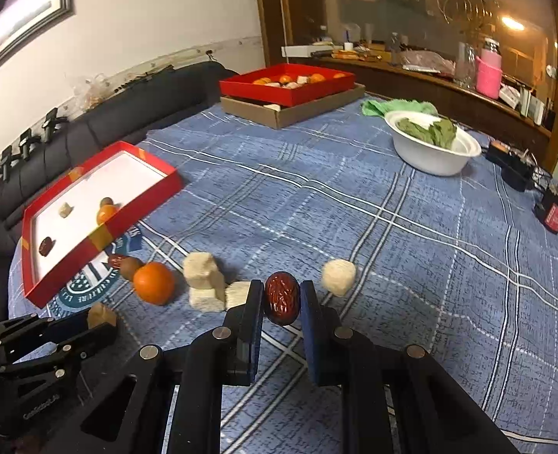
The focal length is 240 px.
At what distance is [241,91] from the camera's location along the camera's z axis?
45.6 centimetres

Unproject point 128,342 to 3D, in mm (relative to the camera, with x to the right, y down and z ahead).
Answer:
(-120, 91, 145)

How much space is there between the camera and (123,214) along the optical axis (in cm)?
23.4

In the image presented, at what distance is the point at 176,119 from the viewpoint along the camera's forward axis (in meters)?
1.091

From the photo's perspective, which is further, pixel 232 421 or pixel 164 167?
pixel 164 167

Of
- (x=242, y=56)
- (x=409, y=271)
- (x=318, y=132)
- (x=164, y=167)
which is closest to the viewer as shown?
(x=409, y=271)

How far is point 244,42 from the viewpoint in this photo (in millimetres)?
1238

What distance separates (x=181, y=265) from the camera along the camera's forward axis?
0.201 m

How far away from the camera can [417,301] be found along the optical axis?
0.151 metres

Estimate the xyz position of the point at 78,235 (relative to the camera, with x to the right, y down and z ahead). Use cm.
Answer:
(-27.1, 1.0, 23.7)

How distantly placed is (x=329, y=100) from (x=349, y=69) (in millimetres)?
452

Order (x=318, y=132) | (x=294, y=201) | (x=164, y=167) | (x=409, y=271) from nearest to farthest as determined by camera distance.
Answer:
(x=409, y=271), (x=294, y=201), (x=164, y=167), (x=318, y=132)

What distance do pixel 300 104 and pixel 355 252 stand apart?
12.78 inches

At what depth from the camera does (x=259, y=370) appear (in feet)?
0.429

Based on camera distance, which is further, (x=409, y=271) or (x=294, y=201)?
(x=294, y=201)

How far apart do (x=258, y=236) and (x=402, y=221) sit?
0.141m

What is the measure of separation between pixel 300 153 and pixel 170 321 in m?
0.261

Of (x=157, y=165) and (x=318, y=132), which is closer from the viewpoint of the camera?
(x=157, y=165)

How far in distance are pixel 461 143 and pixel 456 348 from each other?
29.1 centimetres

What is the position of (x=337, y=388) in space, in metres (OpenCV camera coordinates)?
(0.035, 0.098, 0.117)

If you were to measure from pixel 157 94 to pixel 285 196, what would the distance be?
1.192m

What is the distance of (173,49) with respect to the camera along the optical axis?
3.382 feet

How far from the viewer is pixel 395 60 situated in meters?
0.643
